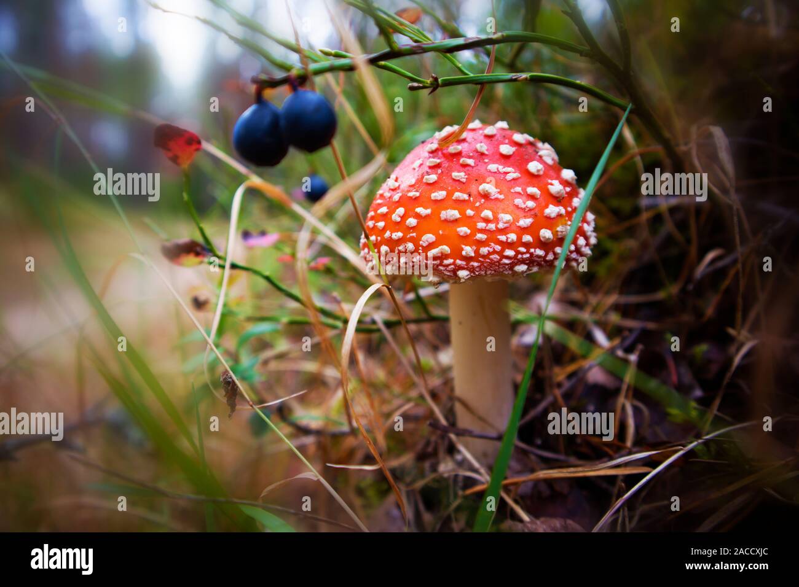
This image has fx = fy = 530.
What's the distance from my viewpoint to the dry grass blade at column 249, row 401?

9.3cm

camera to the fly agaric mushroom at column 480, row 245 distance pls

10.0cm

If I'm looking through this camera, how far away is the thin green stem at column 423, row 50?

8.7cm

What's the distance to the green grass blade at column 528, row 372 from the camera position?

8.1cm

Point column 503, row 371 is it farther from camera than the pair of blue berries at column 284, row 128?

yes

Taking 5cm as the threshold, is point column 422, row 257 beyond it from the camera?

yes

